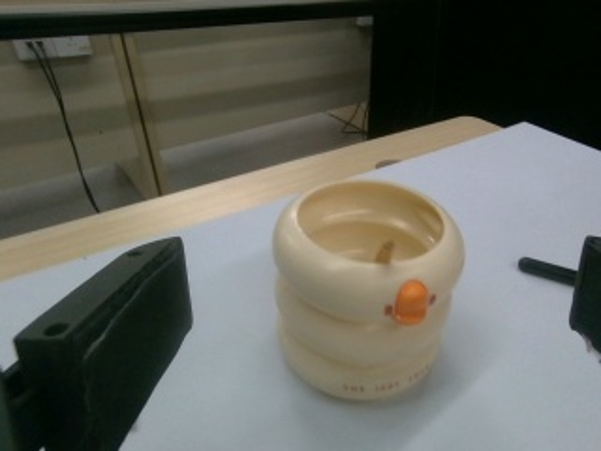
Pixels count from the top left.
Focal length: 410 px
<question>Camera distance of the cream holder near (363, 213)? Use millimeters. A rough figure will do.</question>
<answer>257</answer>
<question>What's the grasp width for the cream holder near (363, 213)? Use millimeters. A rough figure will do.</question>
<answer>91</answer>
